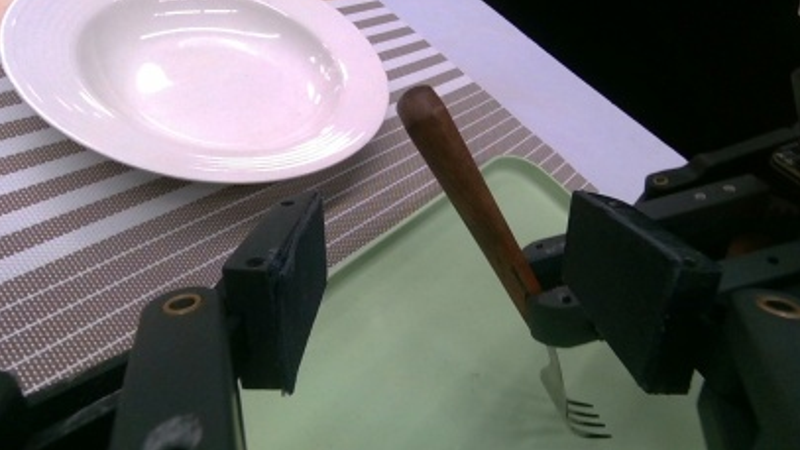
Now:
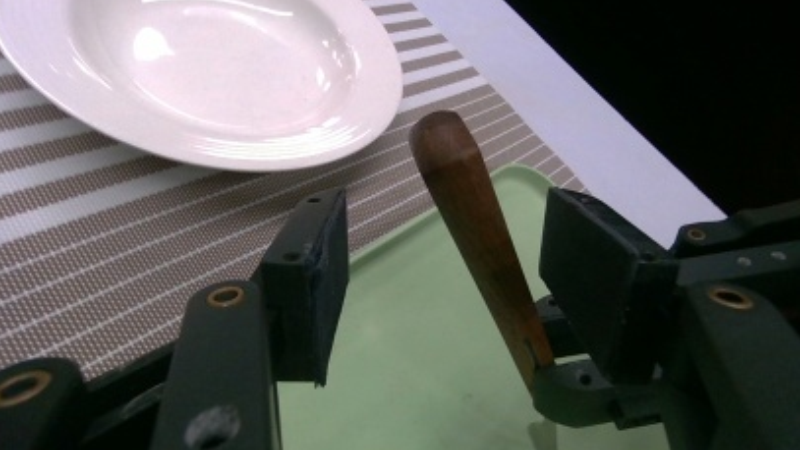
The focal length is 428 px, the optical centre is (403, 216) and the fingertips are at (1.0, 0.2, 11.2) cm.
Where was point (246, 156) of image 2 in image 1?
[248, 169]
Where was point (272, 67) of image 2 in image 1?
[265, 87]
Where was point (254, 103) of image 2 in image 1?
[251, 121]
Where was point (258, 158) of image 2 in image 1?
[259, 170]
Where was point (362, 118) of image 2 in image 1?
[353, 125]
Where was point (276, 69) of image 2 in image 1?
[268, 88]
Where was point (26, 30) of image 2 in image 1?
[41, 75]
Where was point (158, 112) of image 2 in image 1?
[163, 138]
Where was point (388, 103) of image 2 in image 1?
[376, 108]
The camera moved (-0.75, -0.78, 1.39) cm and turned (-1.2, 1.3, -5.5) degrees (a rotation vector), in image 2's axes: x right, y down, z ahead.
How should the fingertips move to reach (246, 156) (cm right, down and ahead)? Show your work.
Same point in image 1: (248, 169)
Lens distortion: small
Without the rotation = (248, 169) rotated by (1.2, -1.3, 5.5) degrees = (242, 144)
Shift in y = 144 - 156 = -12 px
Pixels from centre = 144 - 216 = -72 px
Depth = (focal length * move down - pixels from centre * move ahead) / shift = (428 * (-0.78) - (-72) * 1.39) / (-12) = (-333.84 - (-100.08)) / (-12) = -233.76 / (-12) = 19.5 cm
Right of the camera = (x - centre x) * depth / focal length = (246 - 403) * 19.5 / 428 = -7.2 cm
Down from the camera = (y - centre y) * depth / focal length = (156 - 216) * 19.5 / 428 = -2.7 cm
From the fingertips = (right, down, depth) - fingertips = (-7.2, -2.7, 19.5) - (1.0, 0.2, 11.2) = (-8.2, -2.9, 8.3) cm
Is that point where the fingertips would close? no
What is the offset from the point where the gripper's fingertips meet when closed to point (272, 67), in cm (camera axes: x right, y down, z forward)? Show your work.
Same point in image 1: (265, 87)
Lens distortion: small
Without the rotation = (265, 87) rotated by (1.2, -1.3, 5.5) degrees = (267, 63)
Shift in x = 267 - 272 = -5 px, too small to triangulate
Depth by eye ≈ 27.6 cm
Right of the camera = (x - centre x) * depth / focal length = (272 - 403) * 27.6 / 428 = -8.4 cm
Down from the camera = (y - centre y) * depth / focal length = (67 - 216) * 27.6 / 428 = -9.6 cm
From the fingertips = (right, down, depth) - fingertips = (-8.4, -9.6, 27.6) - (1.0, 0.2, 11.2) = (-9.4, -9.8, 16.4) cm
Is that point where the fingertips would close? no
